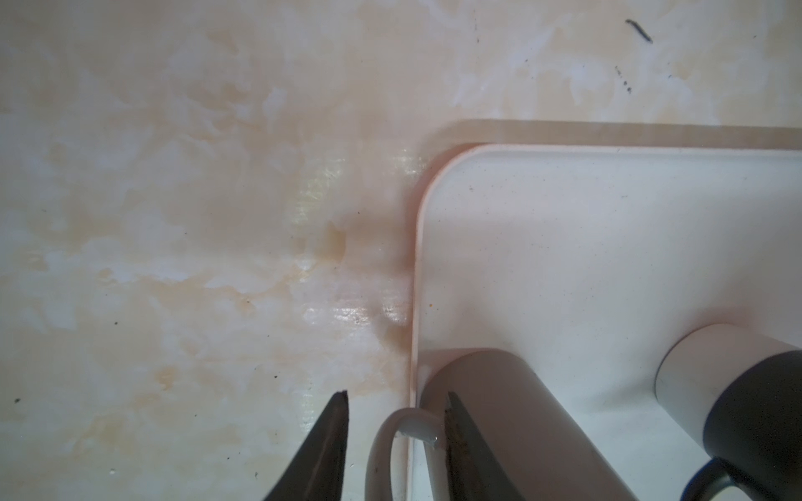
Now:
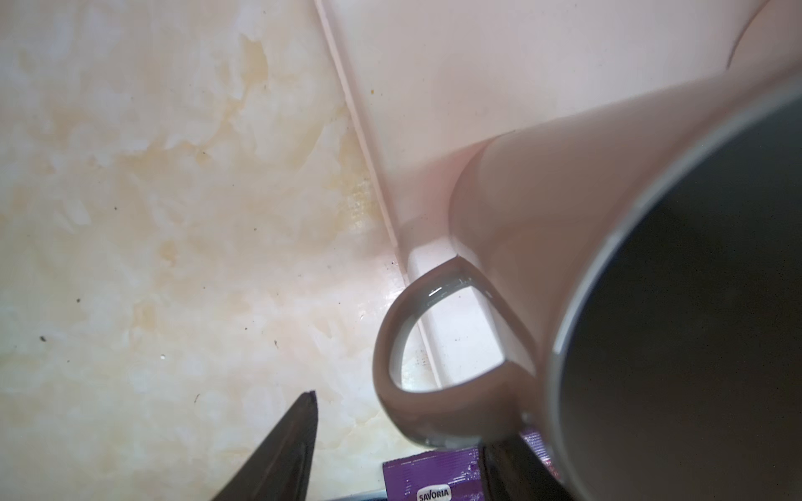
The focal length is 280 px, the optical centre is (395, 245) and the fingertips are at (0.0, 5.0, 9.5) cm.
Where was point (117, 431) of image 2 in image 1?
out of view
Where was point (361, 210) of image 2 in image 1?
[386, 384]
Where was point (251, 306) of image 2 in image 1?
[243, 440]
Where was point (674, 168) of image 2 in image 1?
out of view
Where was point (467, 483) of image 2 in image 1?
out of view
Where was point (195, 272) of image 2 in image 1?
[190, 400]
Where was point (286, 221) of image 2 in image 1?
[310, 377]
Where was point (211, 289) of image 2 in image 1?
[202, 419]
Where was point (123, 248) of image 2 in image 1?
[108, 362]
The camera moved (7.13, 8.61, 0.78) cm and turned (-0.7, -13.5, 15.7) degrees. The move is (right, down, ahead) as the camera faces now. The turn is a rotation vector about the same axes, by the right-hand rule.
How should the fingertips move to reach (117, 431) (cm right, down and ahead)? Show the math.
Same point in image 1: out of view, so can't triangulate
Depth ≈ 20.7 cm
Right of the camera ≈ -20.6 cm
Down from the camera ≈ 12.9 cm
From the fingertips = (right, down, depth) - fingertips = (-20.6, 12.9, 20.7) - (0.0, 5.0, 9.5) = (-20.6, 7.9, 11.2) cm
Between the fingers? no
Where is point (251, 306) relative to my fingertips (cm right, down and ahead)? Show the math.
Same point in image 1: (243, 440)
Lens distortion: small
Without the rotation = (243, 440) rotated by (0.7, 13.5, -15.7) degrees = (371, 444)
Disparity in y = 444 - 306 = 138 px
Pixels from centre = 444 - 245 = 199 px
Depth = (focal length × move down - pixels from centre × move ahead) / disparity = (280 × 8.61 - 199 × 0.78) / 138 = (2410.8 - 155.22) / 138 = 2255.58 / 138 = 16.3 cm
Right of the camera ≈ -8.3 cm
Down from the camera ≈ 3.3 cm
From the fingertips = (right, down, depth) - fingertips = (-8.3, 3.3, 16.3) - (0.0, 5.0, 9.5) = (-8.3, -1.7, 6.8) cm
Between the fingers? no
